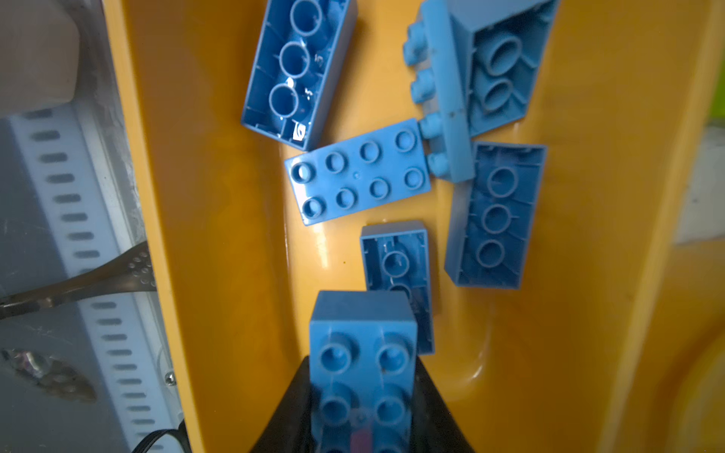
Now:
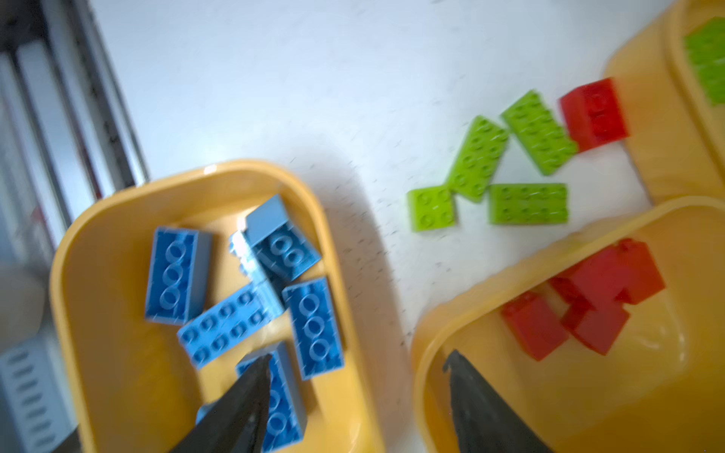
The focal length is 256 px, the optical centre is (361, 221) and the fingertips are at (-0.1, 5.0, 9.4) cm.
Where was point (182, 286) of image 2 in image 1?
[301, 87]
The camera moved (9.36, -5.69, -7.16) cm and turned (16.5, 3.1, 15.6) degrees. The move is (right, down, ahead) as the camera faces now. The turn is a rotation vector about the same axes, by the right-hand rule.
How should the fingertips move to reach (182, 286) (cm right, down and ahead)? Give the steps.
In image 1: (301, 87)
Lens distortion: small, but non-square pixels can throw off triangulation
Estimated depth ≈ 19.2 cm
Right of the camera ≈ -13.5 cm
Down from the camera ≈ 4.6 cm
Offset = (right, down, depth) − fingertips = (-13.5, 4.6, 19.2) − (-0.1, 5.0, 9.4) = (-13.4, -0.4, 9.8) cm
Between the fingers? no
